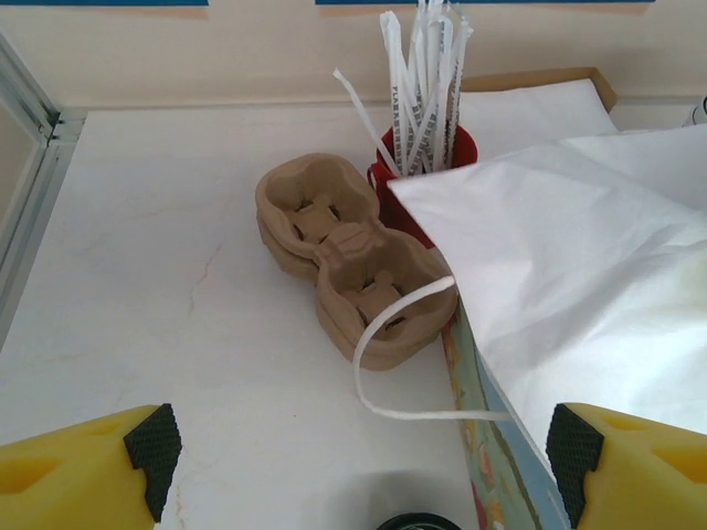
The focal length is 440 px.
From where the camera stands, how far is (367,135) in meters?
0.582

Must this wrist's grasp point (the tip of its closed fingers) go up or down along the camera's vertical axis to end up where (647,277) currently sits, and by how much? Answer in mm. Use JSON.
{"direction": "up", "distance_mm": 30}

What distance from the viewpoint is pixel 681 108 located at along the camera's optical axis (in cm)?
62.5

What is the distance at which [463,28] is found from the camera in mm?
365

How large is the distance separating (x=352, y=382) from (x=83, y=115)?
53.1 cm

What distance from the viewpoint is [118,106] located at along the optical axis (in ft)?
2.005

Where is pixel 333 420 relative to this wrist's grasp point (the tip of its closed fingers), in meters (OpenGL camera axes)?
(-0.021, -0.110, -0.309)

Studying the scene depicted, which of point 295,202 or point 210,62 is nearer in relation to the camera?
point 295,202

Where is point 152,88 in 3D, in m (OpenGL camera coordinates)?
(-0.278, 0.242, -0.595)

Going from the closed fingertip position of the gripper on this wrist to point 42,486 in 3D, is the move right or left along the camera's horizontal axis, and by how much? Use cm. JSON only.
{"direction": "left", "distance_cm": 4.6}

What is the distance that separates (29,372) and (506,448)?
0.437 metres

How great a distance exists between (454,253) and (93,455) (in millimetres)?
139

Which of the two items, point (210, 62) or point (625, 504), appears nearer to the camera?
point (625, 504)

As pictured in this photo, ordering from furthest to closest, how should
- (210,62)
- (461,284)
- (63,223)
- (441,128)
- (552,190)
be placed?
(210,62)
(63,223)
(441,128)
(552,190)
(461,284)

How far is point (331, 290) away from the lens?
363 mm

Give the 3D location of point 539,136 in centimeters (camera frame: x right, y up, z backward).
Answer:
(22.7, 15.7, -52.8)

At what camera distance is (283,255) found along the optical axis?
40.8cm

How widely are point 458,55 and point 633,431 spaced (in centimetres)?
37.3

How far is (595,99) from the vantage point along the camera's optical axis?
1.847 ft

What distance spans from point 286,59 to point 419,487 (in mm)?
524

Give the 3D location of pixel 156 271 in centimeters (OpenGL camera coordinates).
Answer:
(-21.7, -0.7, -47.4)

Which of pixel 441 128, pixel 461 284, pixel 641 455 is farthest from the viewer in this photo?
pixel 441 128

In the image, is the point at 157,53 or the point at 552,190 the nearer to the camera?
the point at 552,190

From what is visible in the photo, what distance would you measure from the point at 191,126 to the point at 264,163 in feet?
0.406

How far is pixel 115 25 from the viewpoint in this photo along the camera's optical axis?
1.699ft

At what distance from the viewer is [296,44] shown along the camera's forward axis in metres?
0.551

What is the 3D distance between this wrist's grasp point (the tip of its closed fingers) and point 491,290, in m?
0.095
